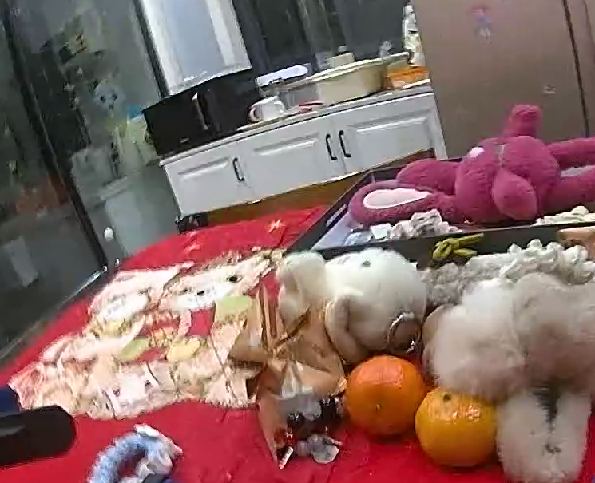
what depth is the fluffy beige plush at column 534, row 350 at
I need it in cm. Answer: It's 17.1 centimeters away.
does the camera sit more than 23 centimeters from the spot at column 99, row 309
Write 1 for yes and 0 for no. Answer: 1
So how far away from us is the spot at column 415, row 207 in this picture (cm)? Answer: Its depth is about 43.3 centimeters.
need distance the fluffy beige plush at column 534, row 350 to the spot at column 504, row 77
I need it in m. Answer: Looks like 1.154 meters.
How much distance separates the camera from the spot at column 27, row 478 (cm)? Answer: The depth is 29.1 centimeters.
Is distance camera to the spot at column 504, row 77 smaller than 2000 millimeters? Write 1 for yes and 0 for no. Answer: 1
